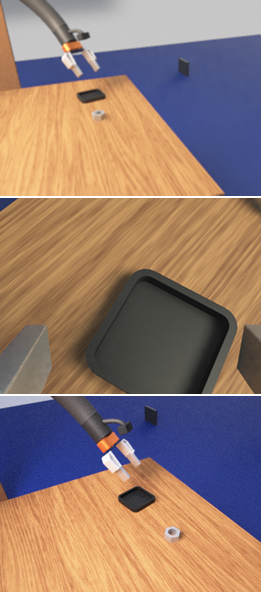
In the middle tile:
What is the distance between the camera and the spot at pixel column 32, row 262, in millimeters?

It's 233 millimeters away.

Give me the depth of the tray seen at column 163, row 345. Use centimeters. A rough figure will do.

Maybe 21 centimeters.

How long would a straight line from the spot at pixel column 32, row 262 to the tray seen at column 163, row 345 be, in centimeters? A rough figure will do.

Estimated: 14 centimeters.

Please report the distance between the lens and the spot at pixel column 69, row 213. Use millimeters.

Around 255 millimeters.

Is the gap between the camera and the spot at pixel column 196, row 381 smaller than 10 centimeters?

no

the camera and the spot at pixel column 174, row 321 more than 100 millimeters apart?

yes

